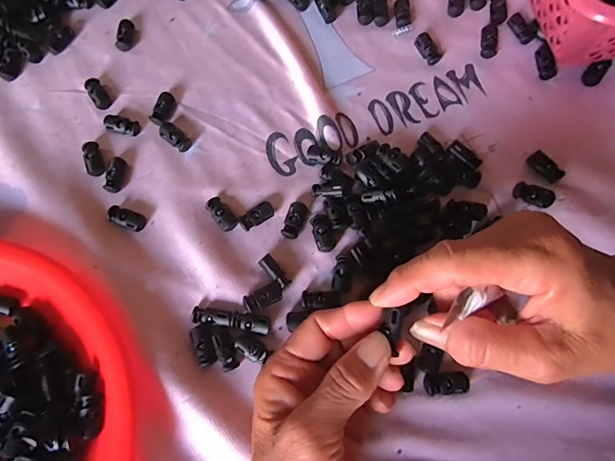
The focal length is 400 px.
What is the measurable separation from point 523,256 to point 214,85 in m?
0.274

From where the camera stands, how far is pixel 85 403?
0.798ft

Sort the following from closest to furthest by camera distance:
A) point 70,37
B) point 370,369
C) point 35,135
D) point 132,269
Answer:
point 370,369, point 132,269, point 35,135, point 70,37

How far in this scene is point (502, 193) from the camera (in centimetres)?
32.8

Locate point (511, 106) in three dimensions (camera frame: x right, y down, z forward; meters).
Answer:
(0.167, -0.102, 0.355)

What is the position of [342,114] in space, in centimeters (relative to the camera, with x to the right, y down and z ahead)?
(2.8, -9.6, 34.5)

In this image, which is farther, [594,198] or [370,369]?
[594,198]

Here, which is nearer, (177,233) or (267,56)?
(177,233)

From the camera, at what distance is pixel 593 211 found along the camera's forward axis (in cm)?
32.8

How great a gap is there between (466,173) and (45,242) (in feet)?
1.048

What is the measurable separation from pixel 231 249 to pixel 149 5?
24.8 centimetres

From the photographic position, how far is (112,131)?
32.0 cm

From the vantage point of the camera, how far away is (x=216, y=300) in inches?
11.14

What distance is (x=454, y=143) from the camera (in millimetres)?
330

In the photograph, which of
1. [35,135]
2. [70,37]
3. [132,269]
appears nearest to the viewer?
[132,269]

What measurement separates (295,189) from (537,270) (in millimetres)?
180

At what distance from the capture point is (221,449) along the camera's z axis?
0.252 m

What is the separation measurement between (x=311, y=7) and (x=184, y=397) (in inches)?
13.63

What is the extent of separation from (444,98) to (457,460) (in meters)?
0.277

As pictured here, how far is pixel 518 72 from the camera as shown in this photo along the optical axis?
37.0 centimetres

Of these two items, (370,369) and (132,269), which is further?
(132,269)

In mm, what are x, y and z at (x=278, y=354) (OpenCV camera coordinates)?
(-17, 71, 228)

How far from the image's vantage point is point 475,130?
1.143 ft
